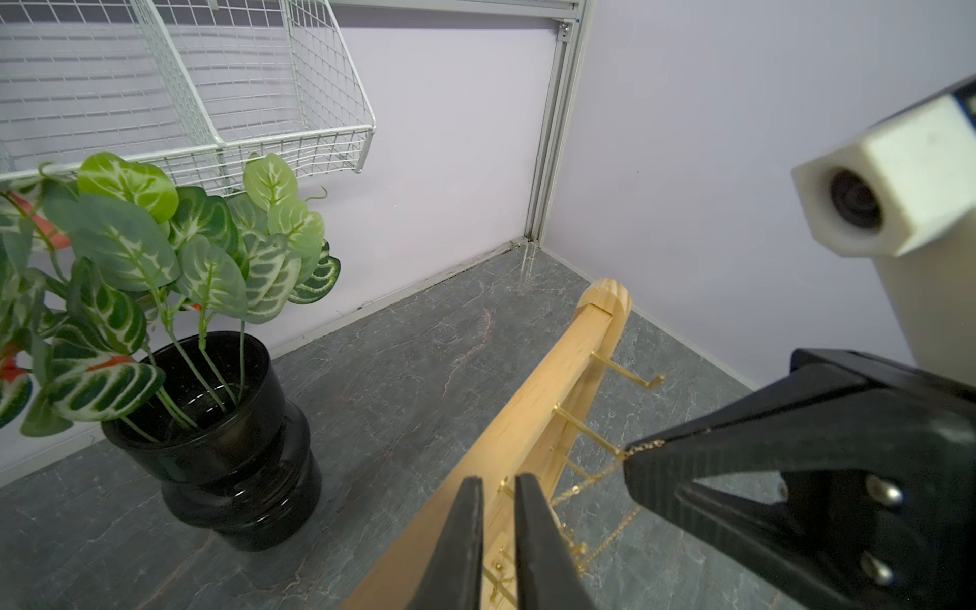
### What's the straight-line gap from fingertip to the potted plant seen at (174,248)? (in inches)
9.7

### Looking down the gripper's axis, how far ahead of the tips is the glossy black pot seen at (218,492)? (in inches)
4.2

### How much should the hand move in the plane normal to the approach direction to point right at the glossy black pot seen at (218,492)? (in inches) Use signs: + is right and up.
-8.1, -5.9

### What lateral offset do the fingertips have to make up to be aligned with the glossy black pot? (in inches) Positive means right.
-8.1

